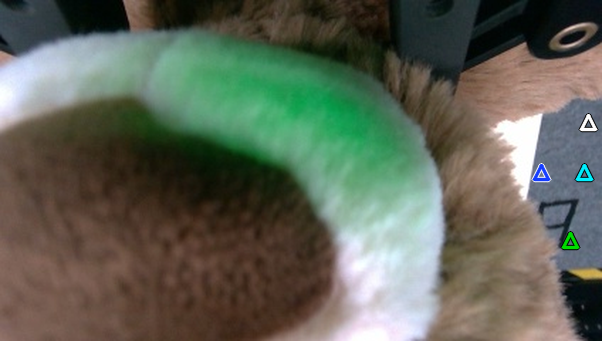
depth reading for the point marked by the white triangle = 84.3 cm
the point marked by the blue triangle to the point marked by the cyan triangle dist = 12.2 cm
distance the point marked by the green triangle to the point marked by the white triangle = 44.7 cm
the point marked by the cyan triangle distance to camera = 92.1 cm
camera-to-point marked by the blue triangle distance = 92.9 cm
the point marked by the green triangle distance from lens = 105.0 cm
